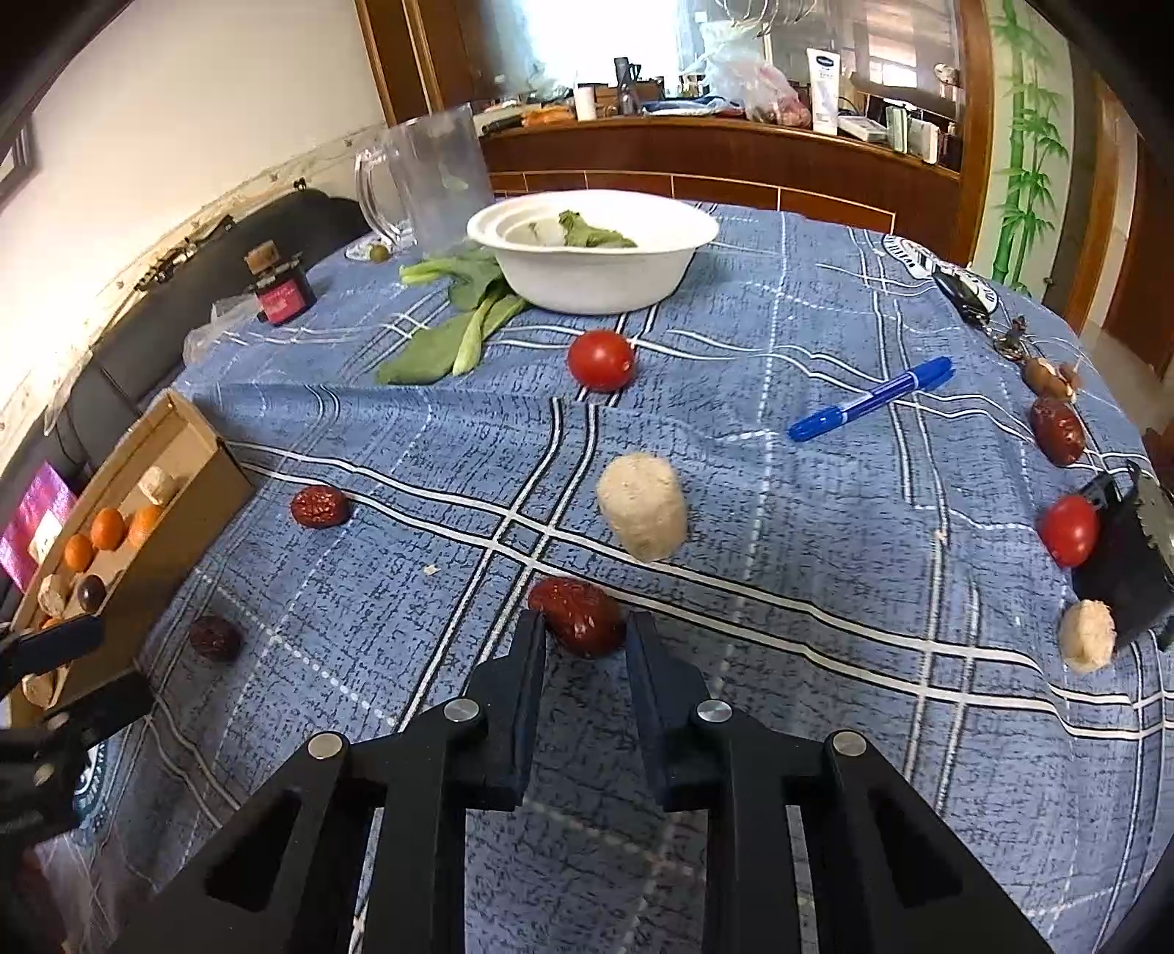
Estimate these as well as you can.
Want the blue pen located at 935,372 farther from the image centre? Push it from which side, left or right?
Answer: Left
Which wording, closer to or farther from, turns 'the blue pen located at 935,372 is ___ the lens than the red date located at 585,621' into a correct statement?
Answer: Farther from
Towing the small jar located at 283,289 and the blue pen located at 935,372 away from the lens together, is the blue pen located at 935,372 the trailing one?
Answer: Yes
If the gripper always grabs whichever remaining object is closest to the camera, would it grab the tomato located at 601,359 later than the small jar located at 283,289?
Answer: No
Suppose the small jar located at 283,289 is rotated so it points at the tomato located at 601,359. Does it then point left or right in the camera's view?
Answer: Right
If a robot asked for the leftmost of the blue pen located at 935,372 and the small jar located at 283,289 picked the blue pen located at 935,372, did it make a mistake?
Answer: Yes
